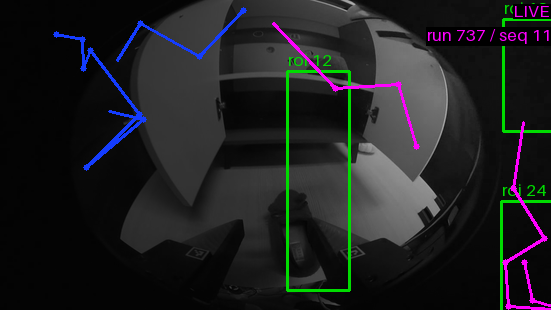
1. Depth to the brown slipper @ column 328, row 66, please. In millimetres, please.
Approximately 281 mm.
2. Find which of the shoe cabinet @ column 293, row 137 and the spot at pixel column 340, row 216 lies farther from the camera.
Looks like the shoe cabinet @ column 293, row 137.
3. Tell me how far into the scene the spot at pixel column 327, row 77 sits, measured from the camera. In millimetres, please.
Roughly 283 mm from the viewpoint.
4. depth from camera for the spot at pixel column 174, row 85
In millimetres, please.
122 mm, roughly.
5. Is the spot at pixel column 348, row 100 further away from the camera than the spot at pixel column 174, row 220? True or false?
True.
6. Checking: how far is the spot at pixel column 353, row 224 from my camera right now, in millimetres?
Approximately 262 mm.
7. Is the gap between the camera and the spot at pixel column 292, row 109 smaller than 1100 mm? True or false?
True.
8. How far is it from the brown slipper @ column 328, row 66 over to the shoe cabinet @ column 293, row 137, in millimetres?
Approximately 260 mm.
